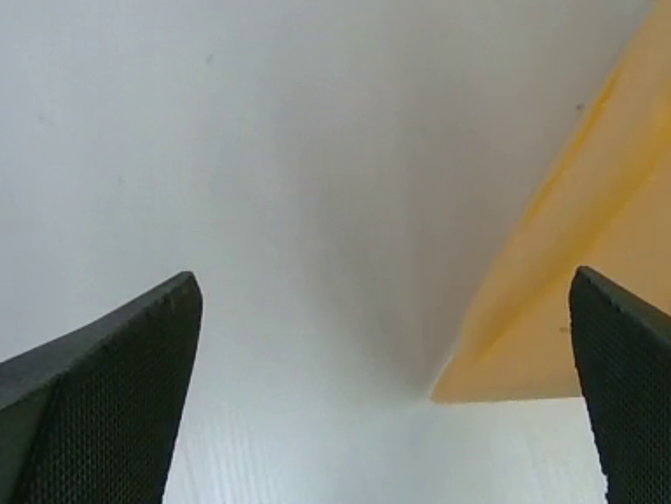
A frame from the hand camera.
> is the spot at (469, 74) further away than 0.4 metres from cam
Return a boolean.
True
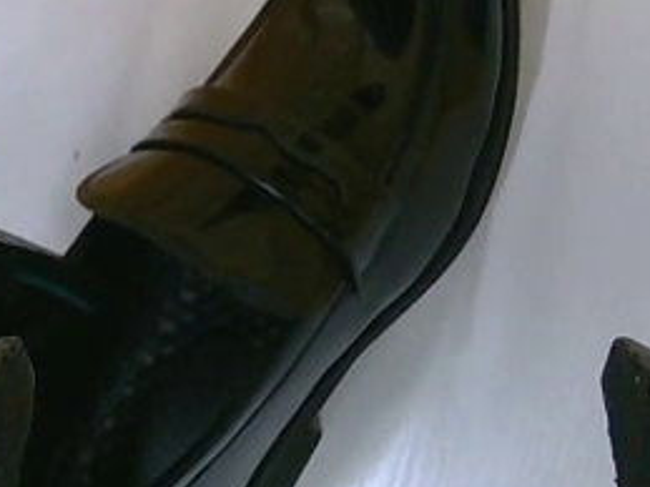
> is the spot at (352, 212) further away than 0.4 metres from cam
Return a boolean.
False
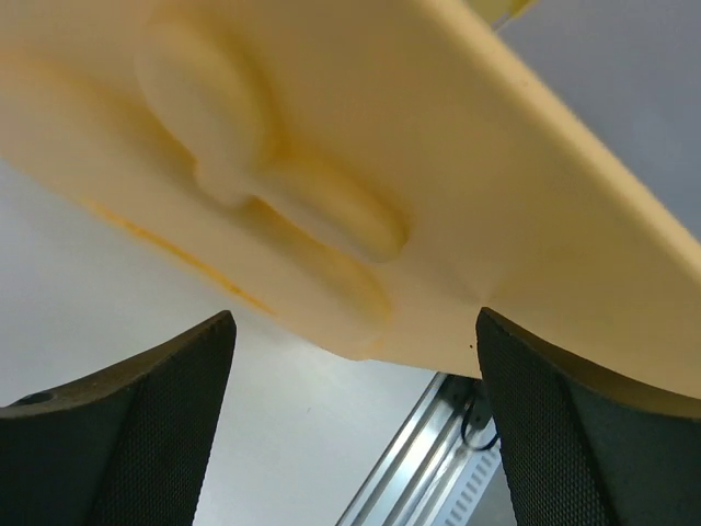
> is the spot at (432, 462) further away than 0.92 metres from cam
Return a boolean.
False
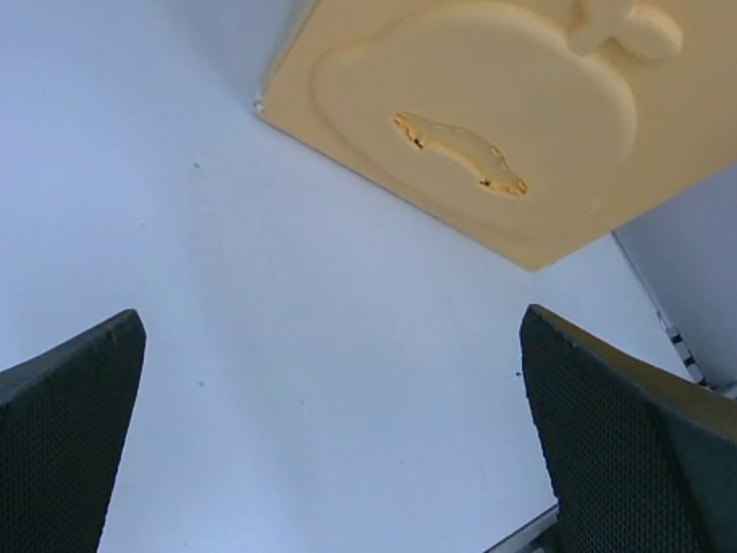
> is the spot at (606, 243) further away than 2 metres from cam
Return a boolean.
False
